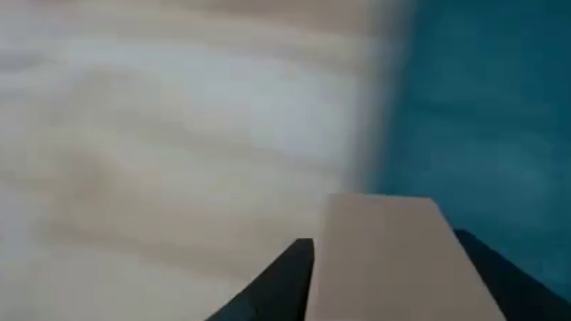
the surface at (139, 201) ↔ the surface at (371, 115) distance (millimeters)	148
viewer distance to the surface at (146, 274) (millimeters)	275
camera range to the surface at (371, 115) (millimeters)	263
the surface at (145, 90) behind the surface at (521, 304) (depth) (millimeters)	225
